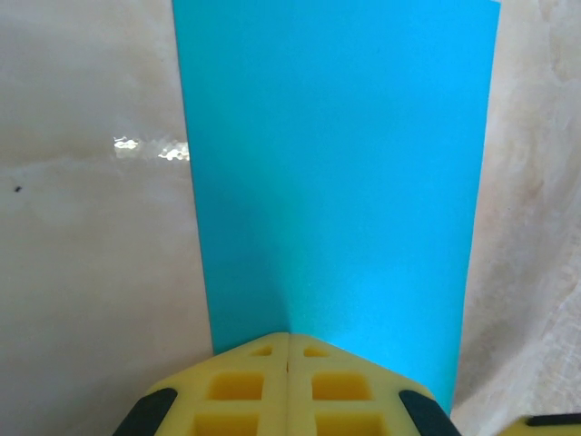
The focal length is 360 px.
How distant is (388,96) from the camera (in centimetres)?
8.3

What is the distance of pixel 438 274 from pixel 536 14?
0.085 m

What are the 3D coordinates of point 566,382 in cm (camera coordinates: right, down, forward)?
(20.8, 11.9, 26.1)

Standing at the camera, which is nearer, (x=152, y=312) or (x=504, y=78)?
(x=152, y=312)

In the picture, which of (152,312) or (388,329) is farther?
(388,329)

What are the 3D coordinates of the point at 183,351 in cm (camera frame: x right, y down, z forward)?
(-2.0, 2.5, 6.9)

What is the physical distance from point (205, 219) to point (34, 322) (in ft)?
0.100

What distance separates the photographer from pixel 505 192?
4.97 inches

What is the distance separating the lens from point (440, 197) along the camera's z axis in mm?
105

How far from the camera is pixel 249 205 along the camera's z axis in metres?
0.070

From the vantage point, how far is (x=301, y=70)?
6.9 cm

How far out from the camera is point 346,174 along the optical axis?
8.2 centimetres

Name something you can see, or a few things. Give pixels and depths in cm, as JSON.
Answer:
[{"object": "table", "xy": [91, 254], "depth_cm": 5.5}]

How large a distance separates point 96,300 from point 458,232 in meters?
0.106

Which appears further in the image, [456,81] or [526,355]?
[526,355]

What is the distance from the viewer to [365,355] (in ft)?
0.345

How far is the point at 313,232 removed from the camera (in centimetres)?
8.1
